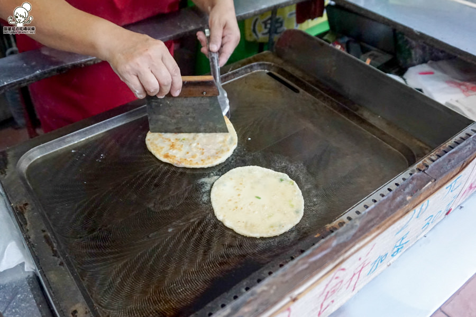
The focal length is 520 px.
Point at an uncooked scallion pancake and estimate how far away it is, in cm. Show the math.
Position in the image: (257, 202)
Edge pixels: (210, 194), (303, 209)
Size in pixels = √((303 − 210)² + (209 − 194)²) = 94 px
Physical size ≈ 14.5 cm
Depth = focal length × physical size / size in pixels = 520 × 14.5 / 94 = 80.2 cm
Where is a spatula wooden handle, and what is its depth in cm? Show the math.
Position in the image: (198, 86)
Edge pixels: (167, 95), (216, 86)
Size in pixels = √((216 − 167)² + (95 − 86)²) = 50 px
Physical size ≈ 7.8 cm
Depth = focal length × physical size / size in pixels = 520 × 7.8 / 50 = 81.1 cm
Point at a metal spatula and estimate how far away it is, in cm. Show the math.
Position in the image: (188, 109)
Edge pixels: (148, 118), (218, 102)
Size in pixels = √((218 − 148)² + (118 − 102)²) = 72 px
Physical size ≈ 11.8 cm
Depth = focal length × physical size / size in pixels = 520 × 11.8 / 72 = 85.2 cm
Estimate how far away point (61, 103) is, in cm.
99.8
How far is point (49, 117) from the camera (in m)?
1.031
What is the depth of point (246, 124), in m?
0.922
